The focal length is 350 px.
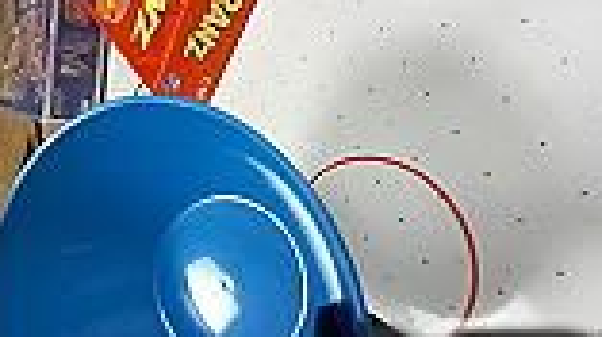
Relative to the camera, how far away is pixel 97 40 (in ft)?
1.521

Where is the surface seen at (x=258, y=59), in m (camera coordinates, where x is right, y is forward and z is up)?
(-0.031, 0.256, 0.081)

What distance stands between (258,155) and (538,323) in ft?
0.446

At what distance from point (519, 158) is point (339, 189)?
0.093m

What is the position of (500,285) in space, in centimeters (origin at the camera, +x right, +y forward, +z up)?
(8.8, 15.6, -5.2)

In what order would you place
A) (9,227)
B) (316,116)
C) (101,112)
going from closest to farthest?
1. (101,112)
2. (9,227)
3. (316,116)

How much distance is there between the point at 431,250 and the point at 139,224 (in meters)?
0.148

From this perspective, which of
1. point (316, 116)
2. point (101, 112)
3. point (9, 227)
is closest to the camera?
point (101, 112)

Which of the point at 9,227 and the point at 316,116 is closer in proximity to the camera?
the point at 9,227

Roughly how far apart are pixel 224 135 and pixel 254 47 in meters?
0.152

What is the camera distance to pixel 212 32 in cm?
26.9

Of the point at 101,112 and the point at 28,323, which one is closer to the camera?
the point at 101,112

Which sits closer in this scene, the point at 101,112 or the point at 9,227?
the point at 101,112

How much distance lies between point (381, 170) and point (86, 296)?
165mm

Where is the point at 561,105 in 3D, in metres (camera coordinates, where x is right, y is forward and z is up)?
(0.105, 0.142, 0.026)

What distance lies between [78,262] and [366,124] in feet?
0.546

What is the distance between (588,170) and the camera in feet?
0.450

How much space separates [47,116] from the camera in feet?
1.435

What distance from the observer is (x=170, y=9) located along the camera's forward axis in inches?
10.47

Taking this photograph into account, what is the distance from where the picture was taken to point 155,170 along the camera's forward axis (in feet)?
0.510

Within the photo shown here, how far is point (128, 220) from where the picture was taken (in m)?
0.172

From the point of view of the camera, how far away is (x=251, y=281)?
160mm

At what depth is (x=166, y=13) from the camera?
0.269 m
